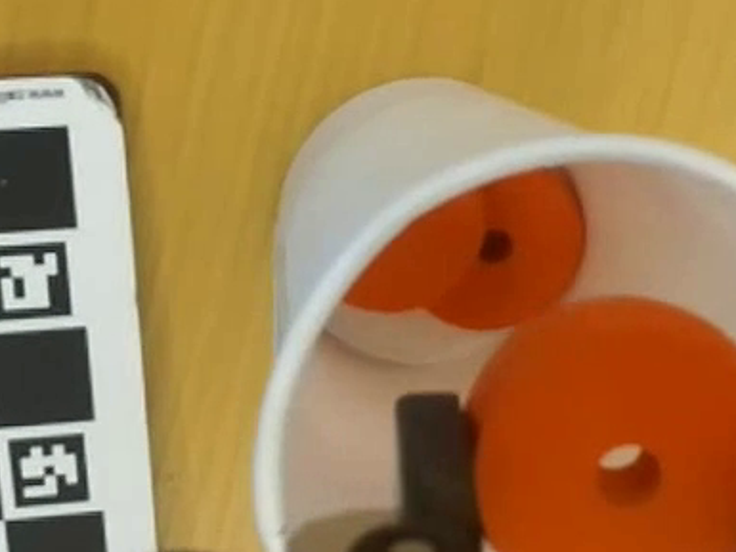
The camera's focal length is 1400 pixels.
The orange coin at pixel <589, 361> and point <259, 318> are 14.0 cm apart.
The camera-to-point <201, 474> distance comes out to 30.2 cm.
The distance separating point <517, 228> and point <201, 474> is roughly 8.8 cm.
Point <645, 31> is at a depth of 28.5 cm.
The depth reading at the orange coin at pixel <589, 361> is 16.1 cm.
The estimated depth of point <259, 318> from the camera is 29.2 cm.
